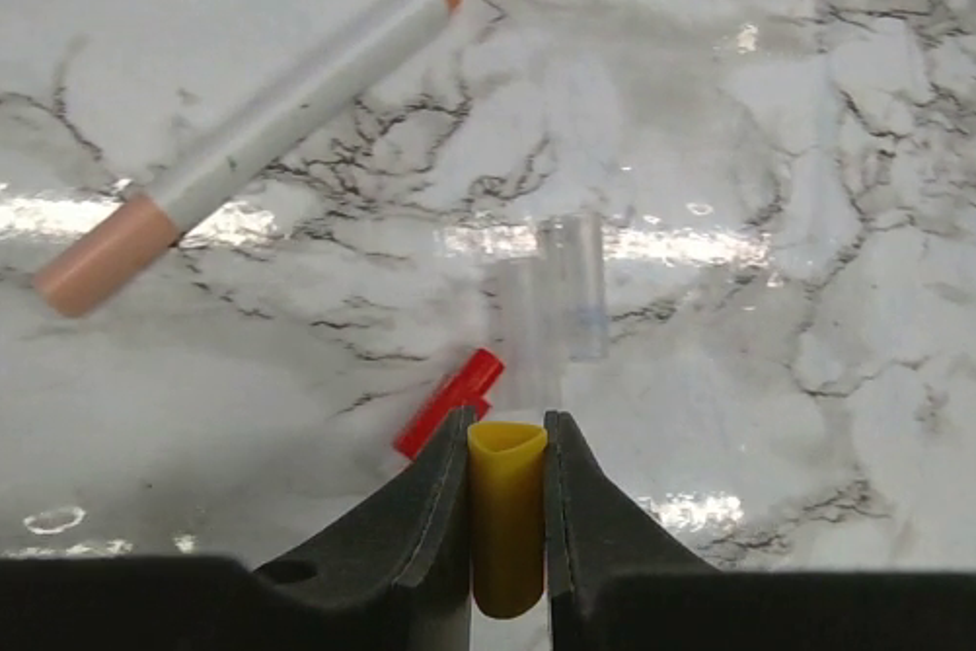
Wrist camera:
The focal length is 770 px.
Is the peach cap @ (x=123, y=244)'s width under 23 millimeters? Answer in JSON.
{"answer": true}
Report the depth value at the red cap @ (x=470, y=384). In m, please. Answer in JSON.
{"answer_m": 0.193}
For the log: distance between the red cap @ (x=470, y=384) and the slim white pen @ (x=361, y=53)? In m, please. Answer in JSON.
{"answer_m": 0.088}
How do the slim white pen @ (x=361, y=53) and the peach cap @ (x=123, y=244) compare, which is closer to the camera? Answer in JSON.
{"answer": "peach cap"}
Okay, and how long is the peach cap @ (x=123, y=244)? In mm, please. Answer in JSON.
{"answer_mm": 30}
